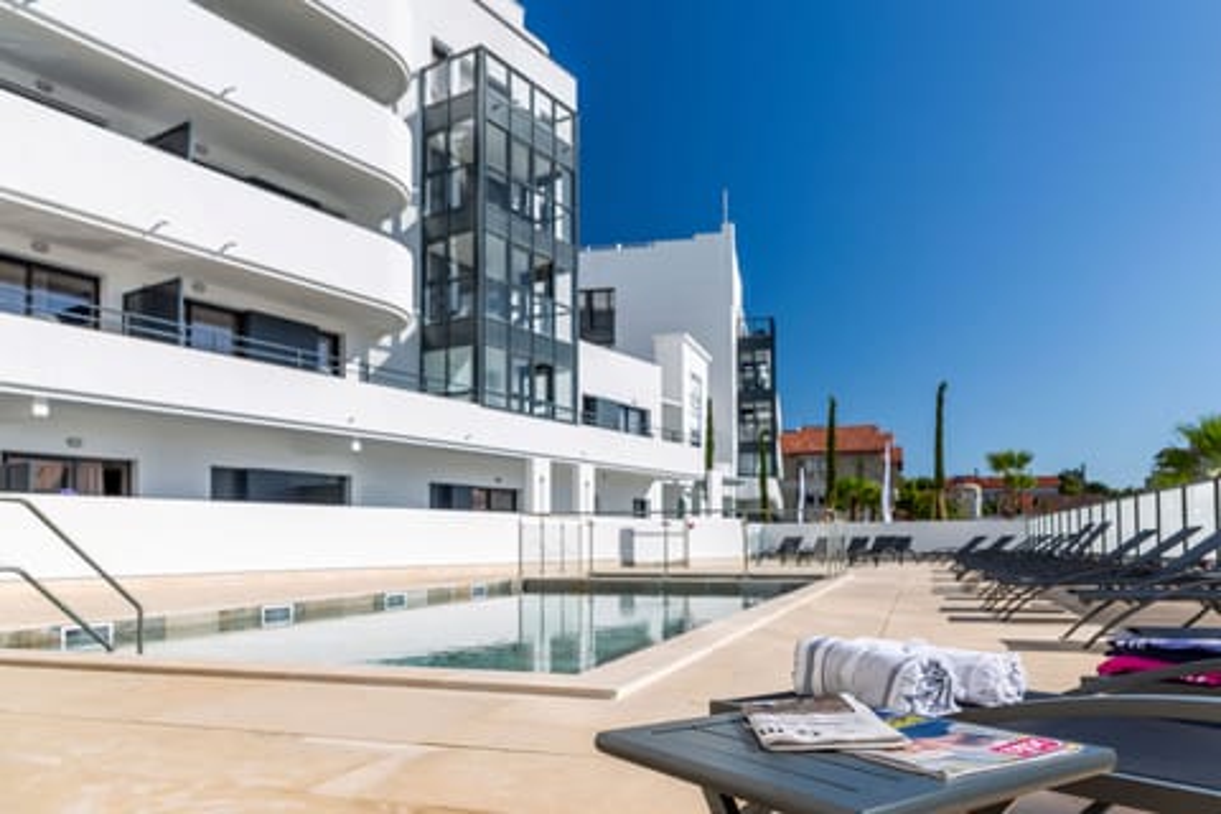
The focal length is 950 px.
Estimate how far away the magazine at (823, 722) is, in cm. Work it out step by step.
Endpoints: (754, 737), (903, 734)
Physical span ≈ 26.9 cm
Span in pixels = √((903 − 754)² + (737 − 734)²) = 149 px
Distance from the camera = focal length × physical span ÷ span in pixels = 950 × 26.9 ÷ 149 = 171.5 cm
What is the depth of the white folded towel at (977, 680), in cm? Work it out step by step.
Endpoints: (937, 649), (1024, 698)
Physical span ≈ 25.8 cm
Span in pixels = √((1024 − 937)² + (698 − 649)²) = 100 px
Distance from the camera = focal length × physical span ÷ span in pixels = 950 × 25.8 ÷ 100 = 245.1 cm
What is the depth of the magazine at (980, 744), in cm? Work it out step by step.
Endpoints: (887, 717), (1078, 750)
Physical span ≈ 32.4 cm
Span in pixels = √((1078 − 887)² + (750 − 717)²) = 194 px
Distance from the camera = focal length × physical span ÷ span in pixels = 950 × 32.4 ÷ 194 = 158.7 cm
